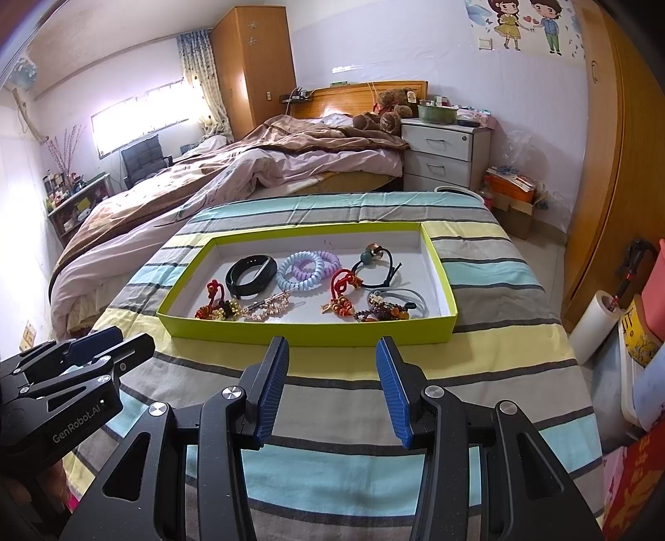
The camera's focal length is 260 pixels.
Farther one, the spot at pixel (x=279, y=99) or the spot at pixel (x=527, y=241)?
The spot at pixel (x=279, y=99)
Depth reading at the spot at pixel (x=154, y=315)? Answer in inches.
10.1 inches
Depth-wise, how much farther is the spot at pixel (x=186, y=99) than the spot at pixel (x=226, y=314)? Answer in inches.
69.6 inches
